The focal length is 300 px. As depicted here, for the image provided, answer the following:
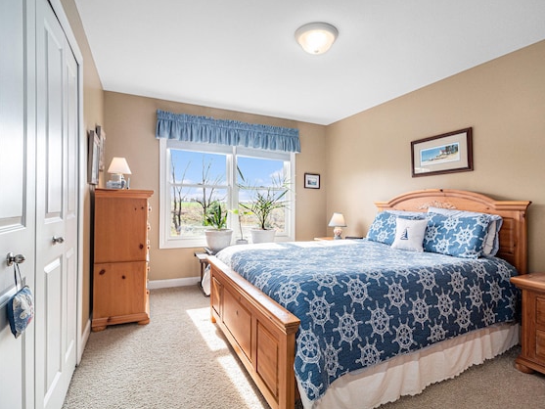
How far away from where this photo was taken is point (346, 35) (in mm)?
2546

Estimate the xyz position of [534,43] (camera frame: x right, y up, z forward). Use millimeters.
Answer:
(2283, 1400, 2591)

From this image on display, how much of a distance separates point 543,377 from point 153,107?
481cm

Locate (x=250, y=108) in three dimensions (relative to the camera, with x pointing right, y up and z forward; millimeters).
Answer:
(-310, 1414, 4462)

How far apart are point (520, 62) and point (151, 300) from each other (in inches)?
178

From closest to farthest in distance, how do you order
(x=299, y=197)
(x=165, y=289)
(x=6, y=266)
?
(x=6, y=266) → (x=165, y=289) → (x=299, y=197)

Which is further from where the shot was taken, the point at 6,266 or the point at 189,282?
the point at 189,282

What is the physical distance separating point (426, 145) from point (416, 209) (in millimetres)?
772

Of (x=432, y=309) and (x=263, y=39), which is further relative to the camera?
(x=263, y=39)

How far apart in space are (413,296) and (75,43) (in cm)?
278

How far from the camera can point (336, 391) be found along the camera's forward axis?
161 cm

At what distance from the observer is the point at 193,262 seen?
439 centimetres

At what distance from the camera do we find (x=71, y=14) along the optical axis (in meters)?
2.08

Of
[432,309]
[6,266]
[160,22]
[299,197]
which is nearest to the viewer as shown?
[6,266]

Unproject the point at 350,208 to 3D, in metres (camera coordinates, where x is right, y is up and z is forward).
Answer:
(1.24, -0.07, 4.74)

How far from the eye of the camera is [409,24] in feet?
7.80

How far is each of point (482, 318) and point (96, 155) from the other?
348 cm

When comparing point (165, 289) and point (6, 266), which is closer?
point (6, 266)

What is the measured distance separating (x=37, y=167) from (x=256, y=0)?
1774mm

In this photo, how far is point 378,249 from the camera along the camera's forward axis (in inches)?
115

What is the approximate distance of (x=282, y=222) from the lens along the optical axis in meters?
5.09

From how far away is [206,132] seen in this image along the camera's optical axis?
4381 mm

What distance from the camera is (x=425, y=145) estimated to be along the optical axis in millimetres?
3549
